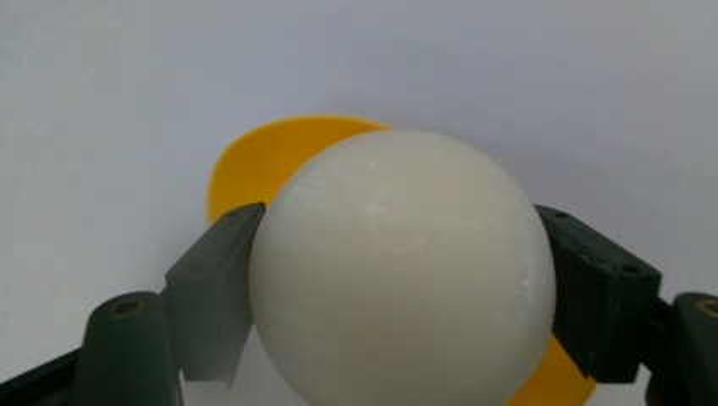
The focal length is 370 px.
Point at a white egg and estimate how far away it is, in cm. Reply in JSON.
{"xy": [402, 281], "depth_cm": 7.0}
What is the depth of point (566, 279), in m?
0.08
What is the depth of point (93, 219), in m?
0.19
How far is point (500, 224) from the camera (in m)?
0.07
